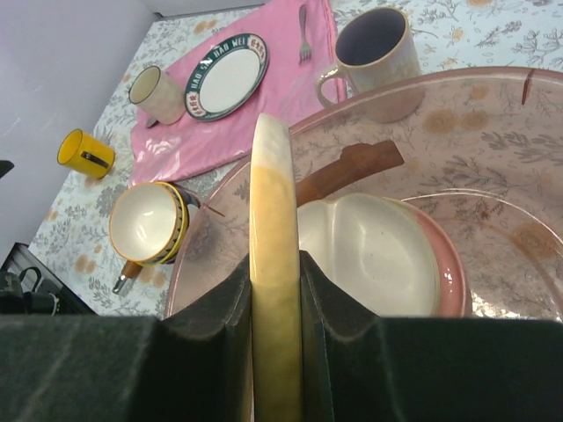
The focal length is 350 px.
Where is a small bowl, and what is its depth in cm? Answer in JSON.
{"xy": [374, 251], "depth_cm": 33.6}
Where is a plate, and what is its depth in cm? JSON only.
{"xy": [227, 75], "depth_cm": 68.2}
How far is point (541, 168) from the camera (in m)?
0.362
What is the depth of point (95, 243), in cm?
72.5
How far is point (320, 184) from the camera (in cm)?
40.4
